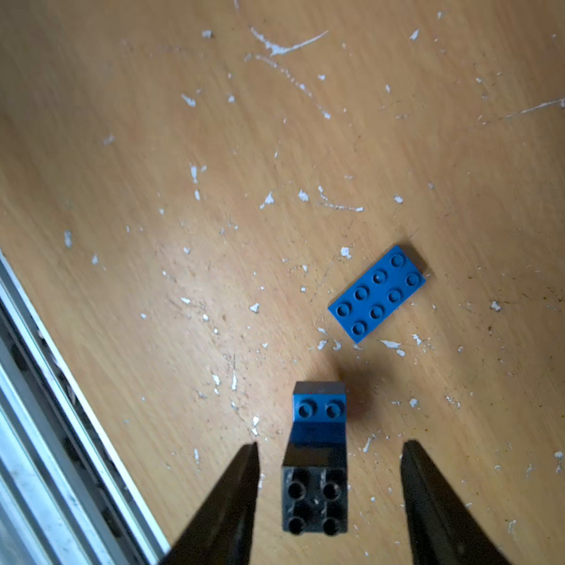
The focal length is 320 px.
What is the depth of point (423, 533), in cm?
7.2
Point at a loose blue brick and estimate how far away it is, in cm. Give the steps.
Location: (377, 292)
Edge pixels: (342, 326), (412, 261)
Size in pixels = √((412 − 342)² + (326 − 261)²) = 96 px
True size ≈ 6.3 cm
Depth = focal length × true size / size in pixels = 320 × 6.3 / 96 = 21.0 cm
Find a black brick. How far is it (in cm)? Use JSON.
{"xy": [315, 493], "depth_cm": 14.4}
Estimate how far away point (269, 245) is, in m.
0.235
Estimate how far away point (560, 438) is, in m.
0.238
